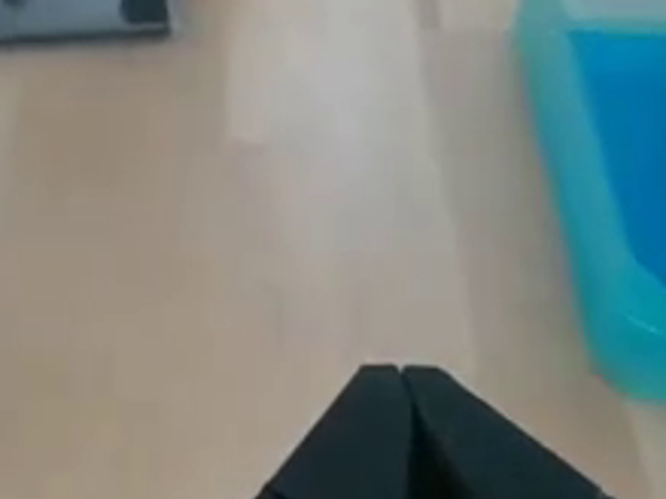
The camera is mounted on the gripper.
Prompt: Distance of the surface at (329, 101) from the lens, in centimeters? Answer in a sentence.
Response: In camera coordinates, the surface at (329, 101) has a depth of 45.1 cm.

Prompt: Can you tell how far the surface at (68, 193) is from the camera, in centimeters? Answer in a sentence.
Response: The surface at (68, 193) is at a depth of 40.2 cm.

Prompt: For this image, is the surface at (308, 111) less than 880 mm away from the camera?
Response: yep

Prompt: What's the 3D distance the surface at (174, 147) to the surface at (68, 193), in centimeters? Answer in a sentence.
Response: The direct distance between the surface at (174, 147) and the surface at (68, 193) works out to 5.1 cm.

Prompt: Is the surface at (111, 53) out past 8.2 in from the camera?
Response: yep

